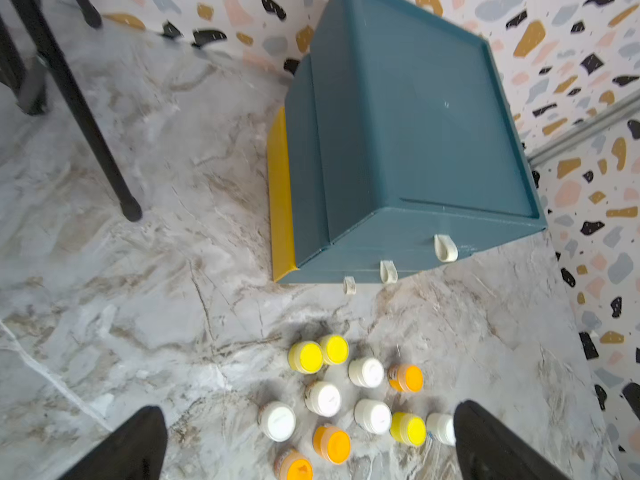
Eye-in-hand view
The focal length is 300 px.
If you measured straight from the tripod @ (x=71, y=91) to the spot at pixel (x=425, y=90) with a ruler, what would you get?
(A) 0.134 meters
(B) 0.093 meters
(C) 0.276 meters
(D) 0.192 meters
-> C
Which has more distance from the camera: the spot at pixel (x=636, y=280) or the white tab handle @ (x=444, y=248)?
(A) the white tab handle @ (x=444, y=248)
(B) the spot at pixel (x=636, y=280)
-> B
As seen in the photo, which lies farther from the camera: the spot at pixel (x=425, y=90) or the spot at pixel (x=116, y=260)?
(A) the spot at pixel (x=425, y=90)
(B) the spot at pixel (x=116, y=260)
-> B
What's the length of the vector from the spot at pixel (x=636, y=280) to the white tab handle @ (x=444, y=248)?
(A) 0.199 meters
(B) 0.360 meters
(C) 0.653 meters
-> C
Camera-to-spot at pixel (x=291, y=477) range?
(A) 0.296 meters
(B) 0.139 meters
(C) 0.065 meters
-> A
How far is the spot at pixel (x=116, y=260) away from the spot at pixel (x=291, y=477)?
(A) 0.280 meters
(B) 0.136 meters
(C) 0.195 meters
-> A
